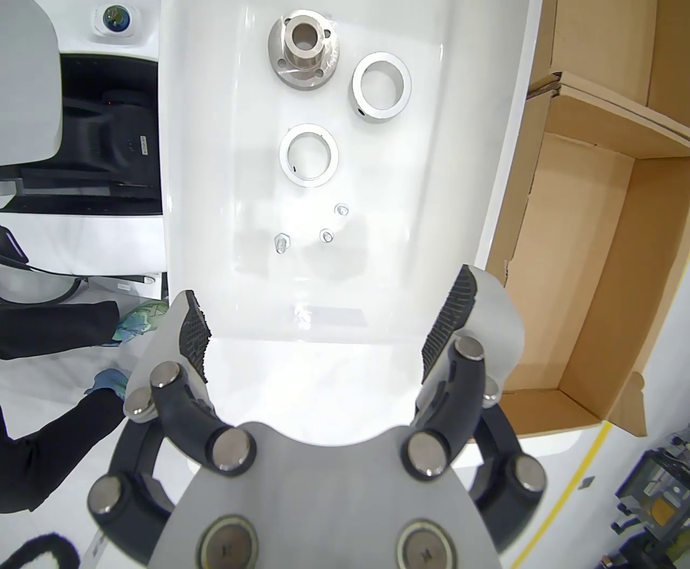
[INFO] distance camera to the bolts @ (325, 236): 24.5 cm
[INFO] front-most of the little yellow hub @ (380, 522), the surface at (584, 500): not visible
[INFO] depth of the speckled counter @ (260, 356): not in the image
